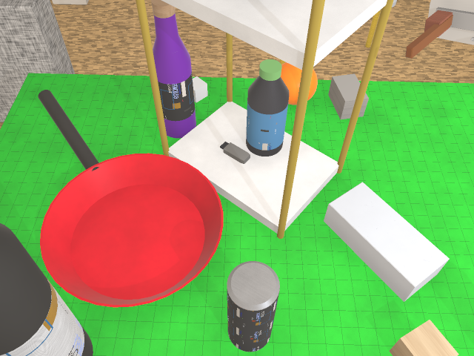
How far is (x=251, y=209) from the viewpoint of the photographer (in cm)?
63.7

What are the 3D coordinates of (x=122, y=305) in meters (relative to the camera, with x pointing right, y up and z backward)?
(-0.133, -0.149, -0.515)

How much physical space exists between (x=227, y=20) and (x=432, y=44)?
218.0 cm

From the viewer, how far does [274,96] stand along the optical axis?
611mm

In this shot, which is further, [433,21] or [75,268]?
[75,268]

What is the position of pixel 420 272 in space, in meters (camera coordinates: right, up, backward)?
(0.226, -0.116, -0.545)

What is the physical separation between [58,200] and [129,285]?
0.158 m

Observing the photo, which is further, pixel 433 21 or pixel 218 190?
pixel 218 190

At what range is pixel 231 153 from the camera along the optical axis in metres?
0.688

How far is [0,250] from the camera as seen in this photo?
33.0 centimetres

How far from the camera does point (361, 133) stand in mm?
757

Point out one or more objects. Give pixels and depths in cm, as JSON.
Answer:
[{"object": "bottle", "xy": [266, 110], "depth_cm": 62.2}, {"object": "box", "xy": [384, 240], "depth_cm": 57.3}]

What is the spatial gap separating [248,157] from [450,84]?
44.2 cm

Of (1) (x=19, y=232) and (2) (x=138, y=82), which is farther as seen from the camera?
(2) (x=138, y=82)

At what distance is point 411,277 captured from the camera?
0.541m

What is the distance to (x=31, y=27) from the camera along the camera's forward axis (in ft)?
5.010

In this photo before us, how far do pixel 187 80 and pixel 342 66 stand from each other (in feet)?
5.427

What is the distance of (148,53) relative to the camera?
555 mm
